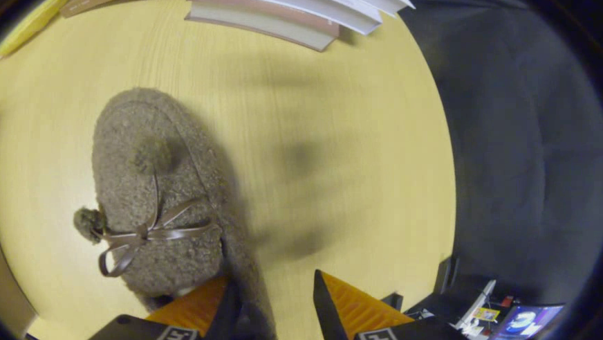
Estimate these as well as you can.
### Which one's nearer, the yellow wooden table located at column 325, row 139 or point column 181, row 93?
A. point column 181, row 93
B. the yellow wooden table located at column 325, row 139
A

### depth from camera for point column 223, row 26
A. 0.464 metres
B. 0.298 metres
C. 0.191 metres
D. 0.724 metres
C

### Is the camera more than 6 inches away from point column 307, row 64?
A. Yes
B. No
A

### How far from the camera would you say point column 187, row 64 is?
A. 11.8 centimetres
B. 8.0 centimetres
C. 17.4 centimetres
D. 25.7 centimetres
C

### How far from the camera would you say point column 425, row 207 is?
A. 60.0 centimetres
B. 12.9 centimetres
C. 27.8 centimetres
C

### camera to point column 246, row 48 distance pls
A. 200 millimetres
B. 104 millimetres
A

